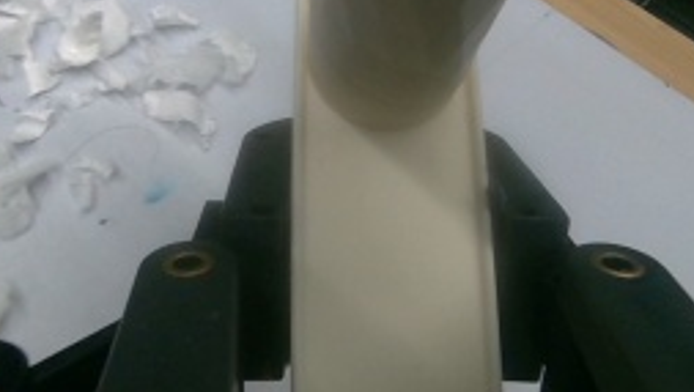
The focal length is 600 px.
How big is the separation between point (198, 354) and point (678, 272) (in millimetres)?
273

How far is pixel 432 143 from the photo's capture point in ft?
0.299

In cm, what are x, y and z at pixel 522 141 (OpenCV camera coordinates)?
(8.7, -2.8, 29.9)

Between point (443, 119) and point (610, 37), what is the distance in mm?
342

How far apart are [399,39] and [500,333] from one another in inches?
1.65

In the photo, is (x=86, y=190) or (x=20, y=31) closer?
(x=86, y=190)

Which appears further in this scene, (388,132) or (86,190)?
(86,190)

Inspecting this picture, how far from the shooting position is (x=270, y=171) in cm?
9.2

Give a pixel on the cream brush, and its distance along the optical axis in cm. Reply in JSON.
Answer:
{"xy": [393, 237], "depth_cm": 8.4}

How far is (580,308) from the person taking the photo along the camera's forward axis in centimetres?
6.9

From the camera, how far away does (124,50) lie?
26.9 centimetres

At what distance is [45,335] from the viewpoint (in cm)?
19.4

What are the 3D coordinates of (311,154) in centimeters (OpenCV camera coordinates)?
(-0.5, -0.6, 8.9)

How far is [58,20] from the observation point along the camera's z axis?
270mm

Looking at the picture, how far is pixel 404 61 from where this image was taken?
8.2cm

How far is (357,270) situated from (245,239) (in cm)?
1.6

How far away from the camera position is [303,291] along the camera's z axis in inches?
3.14

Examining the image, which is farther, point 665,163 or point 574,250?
point 665,163
